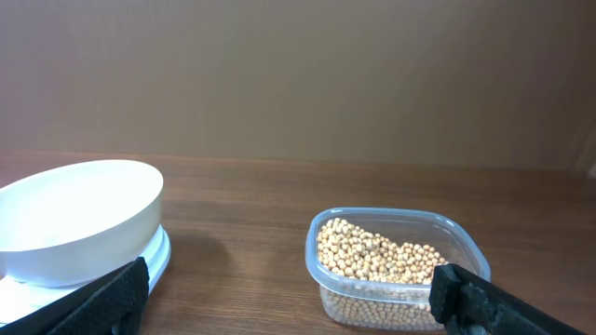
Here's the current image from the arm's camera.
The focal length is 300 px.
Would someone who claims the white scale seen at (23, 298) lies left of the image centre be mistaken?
no
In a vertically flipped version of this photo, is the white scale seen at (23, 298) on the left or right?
left
